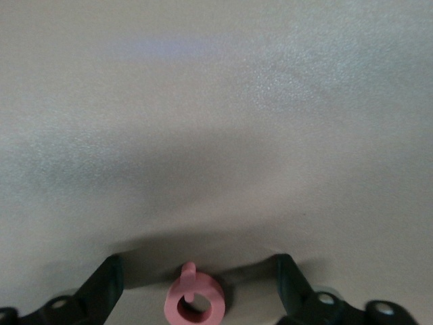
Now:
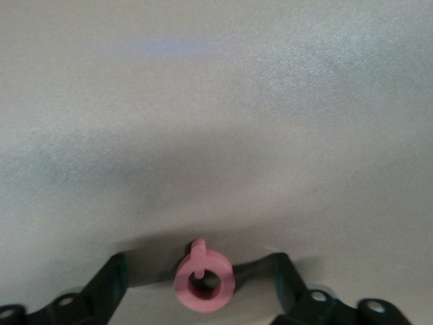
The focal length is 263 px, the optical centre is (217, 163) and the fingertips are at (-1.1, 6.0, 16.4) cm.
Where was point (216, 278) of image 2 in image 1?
[206, 301]
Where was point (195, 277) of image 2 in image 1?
[185, 301]
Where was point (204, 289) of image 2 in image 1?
[195, 312]
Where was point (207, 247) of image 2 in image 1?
[197, 270]
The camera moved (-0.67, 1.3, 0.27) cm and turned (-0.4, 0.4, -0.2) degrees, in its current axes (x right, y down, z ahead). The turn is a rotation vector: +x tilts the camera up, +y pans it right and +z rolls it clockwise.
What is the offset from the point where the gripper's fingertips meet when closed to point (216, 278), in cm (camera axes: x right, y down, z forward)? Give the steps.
Same point in image 1: (206, 301)
Lens distortion: small
With the camera's turn undone = (206, 301) rotated by (0.4, -0.4, 0.2) degrees = (204, 299)
Parallax in y = 299 − 278 = 21 px
Pixels from centre = 299 − 163 = 136 px
Depth = (focal length × move down − pixels from centre × move ahead) / parallax = (263 × 1.3 − 136 × 0.27) / 21 = (341.9 − 36.72) / 21 = 305.18 / 21 = 14.5 cm
Right of the camera = (x − centre x) × depth / focal length = (216 − 217) × 14.5 / 263 = -0.1 cm
Down from the camera = (y − centre y) × depth / focal length = (278 − 163) × 14.5 / 263 = 6.3 cm
Offset = (right, down, depth) − fingertips = (-0.1, 6.3, 14.5) − (-1.1, 6.0, 16.4) = (1.0, 0.3, -1.9) cm
Between the fingers? yes
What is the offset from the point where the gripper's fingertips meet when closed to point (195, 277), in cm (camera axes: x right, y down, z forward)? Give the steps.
Same point in image 1: (185, 301)
Lens distortion: small
With the camera's turn undone = (185, 301) rotated by (0.4, -0.4, 0.2) degrees = (183, 299)
Parallax in y = 299 − 277 = 22 px
Pixels from centre = 299 − 163 = 136 px
Depth = (focal length × move down − pixels from centre × move ahead) / parallax = (263 × 1.3 − 136 × 0.27) / 22 = (341.9 − 36.72) / 22 = 305.18 / 22 = 13.9 cm
Right of the camera = (x − centre x) × depth / focal length = (195 − 217) × 13.9 / 263 = -1.2 cm
Down from the camera = (y − centre y) × depth / focal length = (277 − 163) × 13.9 / 263 = 6.0 cm
Offset = (right, down, depth) − fingertips = (-1.2, 6.0, 13.9) − (-1.1, 6.0, 16.4) = (-0.1, 0.0, -2.5) cm
Between the fingers? yes
